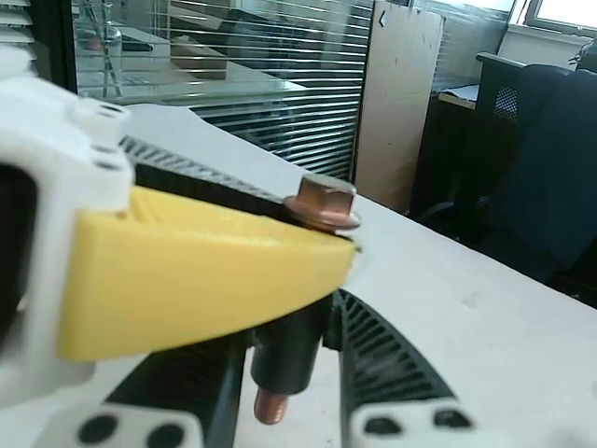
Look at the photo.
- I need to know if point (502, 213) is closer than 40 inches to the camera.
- yep
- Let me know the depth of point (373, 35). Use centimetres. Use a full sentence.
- Looking through the camera, point (373, 35) is about 101.7 centimetres away.
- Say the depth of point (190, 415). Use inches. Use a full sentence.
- Looking through the camera, point (190, 415) is about 3.1 inches away.
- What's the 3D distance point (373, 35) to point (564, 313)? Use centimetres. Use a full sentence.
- The distance from point (373, 35) to point (564, 313) is 83.2 centimetres.
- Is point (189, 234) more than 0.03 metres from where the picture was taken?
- yep
